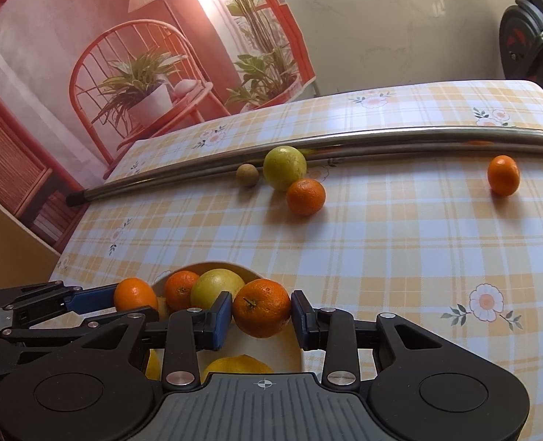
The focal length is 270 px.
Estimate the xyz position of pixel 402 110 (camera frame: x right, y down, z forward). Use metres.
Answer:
(0.176, -0.149, 0.317)

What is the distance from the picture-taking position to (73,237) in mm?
465

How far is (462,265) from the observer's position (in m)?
0.176

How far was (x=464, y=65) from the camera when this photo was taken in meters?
0.935

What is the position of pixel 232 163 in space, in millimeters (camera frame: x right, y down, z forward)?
(-50, -74, 343)

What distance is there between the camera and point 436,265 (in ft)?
0.611

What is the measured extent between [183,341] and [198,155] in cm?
40.3

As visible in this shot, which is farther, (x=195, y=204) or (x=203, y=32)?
(x=203, y=32)

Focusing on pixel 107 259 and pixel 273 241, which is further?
pixel 107 259

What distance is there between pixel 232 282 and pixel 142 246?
0.665ft

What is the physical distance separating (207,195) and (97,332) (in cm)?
29.4

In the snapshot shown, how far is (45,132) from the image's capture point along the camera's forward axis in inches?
20.35

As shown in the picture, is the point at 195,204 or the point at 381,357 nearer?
the point at 381,357

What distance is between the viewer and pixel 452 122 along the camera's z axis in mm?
269

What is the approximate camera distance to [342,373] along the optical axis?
0.059 metres

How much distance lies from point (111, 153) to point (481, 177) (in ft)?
2.766

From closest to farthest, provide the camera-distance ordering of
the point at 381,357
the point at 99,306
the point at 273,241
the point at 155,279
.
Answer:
the point at 381,357 < the point at 99,306 < the point at 273,241 < the point at 155,279

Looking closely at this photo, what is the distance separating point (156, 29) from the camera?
0.616 metres

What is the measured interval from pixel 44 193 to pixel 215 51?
0.694 m

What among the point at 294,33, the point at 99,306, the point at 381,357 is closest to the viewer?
the point at 381,357

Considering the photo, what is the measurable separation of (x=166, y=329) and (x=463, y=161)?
29.6 cm

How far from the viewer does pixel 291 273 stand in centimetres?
23.6

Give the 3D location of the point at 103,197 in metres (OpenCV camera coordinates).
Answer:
(-0.350, -0.052, 0.496)
